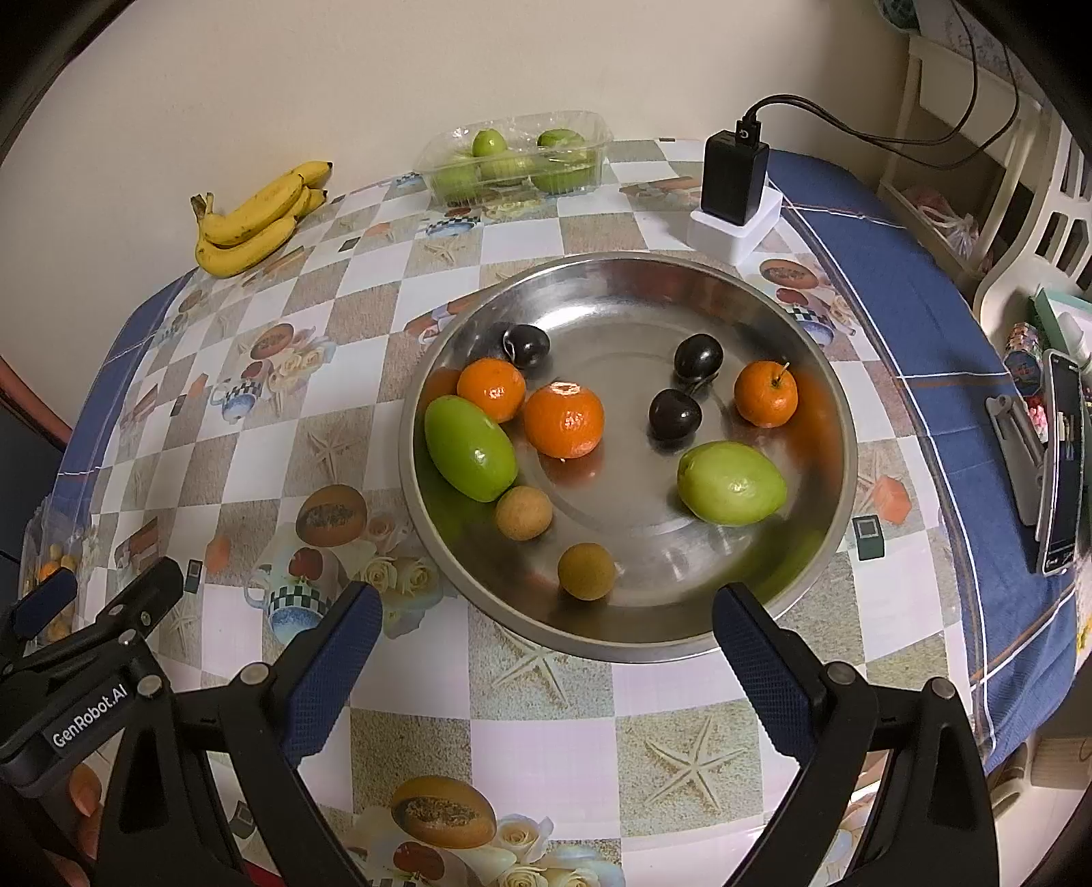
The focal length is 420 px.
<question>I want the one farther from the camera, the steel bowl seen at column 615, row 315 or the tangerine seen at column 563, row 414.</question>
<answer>steel bowl</answer>
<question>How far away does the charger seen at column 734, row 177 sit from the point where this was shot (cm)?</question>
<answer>21.8</answer>
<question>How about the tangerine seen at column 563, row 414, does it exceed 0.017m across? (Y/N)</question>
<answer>Y</answer>
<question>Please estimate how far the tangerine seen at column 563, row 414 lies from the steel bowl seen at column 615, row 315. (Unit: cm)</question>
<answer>10.3</answer>
